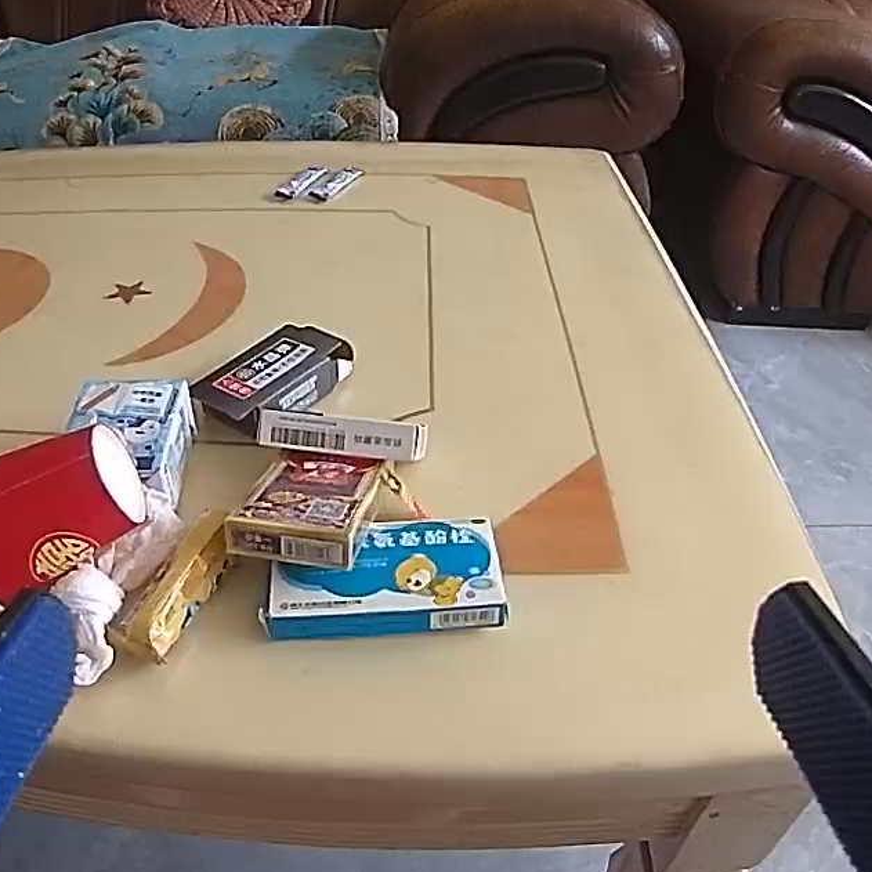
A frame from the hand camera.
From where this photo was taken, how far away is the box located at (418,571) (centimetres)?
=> Roughly 39.7 cm
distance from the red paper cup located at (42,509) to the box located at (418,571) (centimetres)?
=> Roughly 18.0 cm
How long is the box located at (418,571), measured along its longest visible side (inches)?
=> Roughly 4.4 in
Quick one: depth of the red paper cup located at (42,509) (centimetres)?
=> Roughly 36.3 cm
